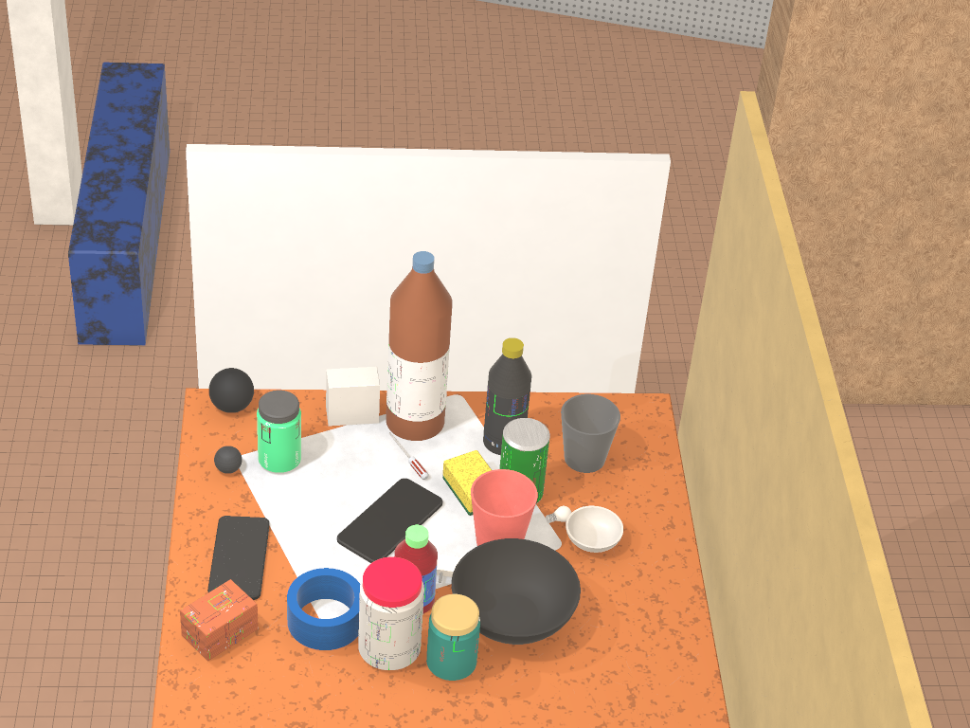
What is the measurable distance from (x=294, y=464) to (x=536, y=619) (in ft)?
1.425

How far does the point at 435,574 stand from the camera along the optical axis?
2.496 meters

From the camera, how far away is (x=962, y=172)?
3.466 meters

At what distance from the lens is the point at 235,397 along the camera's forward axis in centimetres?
275.0

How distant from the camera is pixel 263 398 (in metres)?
2.653

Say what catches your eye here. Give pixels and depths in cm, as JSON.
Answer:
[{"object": "screwdriver", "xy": [413, 462], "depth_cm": 272.2}, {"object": "phone", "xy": [240, 554], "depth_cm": 257.4}]

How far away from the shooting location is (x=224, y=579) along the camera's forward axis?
2.538 metres

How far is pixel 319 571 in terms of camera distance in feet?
8.226

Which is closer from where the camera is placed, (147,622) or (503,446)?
(503,446)

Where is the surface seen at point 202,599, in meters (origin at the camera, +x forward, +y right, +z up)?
(2.452, -0.370, -0.308)

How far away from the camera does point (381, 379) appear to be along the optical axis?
3242 mm

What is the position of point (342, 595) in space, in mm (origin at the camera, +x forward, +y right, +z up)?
(2521, -192, -311)

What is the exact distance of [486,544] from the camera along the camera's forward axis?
8.360 feet

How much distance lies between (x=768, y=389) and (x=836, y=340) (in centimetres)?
143.3

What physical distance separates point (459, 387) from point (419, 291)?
673 millimetres

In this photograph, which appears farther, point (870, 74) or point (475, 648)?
point (870, 74)

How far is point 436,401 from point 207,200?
0.536 meters

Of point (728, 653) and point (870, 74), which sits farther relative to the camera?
point (870, 74)
